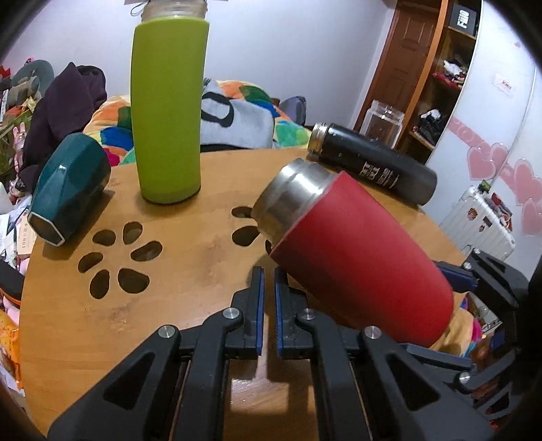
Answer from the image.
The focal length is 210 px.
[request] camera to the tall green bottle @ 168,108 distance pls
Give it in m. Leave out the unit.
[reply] 0.127
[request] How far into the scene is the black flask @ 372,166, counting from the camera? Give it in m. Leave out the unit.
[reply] 0.266
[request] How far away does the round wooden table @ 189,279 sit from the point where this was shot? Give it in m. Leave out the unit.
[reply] 0.132
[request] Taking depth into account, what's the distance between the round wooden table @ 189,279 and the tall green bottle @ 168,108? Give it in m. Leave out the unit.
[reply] 0.125
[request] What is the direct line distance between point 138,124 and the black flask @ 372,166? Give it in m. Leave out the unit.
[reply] 0.285
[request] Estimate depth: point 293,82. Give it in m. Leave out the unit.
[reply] 1.622
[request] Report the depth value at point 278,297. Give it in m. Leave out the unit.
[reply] 0.089
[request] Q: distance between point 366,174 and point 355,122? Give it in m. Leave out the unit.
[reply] 2.455
